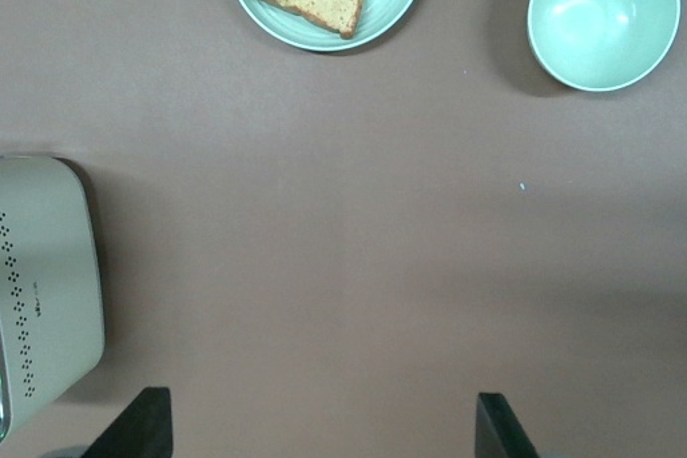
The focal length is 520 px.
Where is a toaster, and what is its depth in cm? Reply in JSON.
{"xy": [12, 282], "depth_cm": 43.7}
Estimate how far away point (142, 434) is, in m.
0.133
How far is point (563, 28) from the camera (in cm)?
50.7
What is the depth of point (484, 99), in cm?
53.3
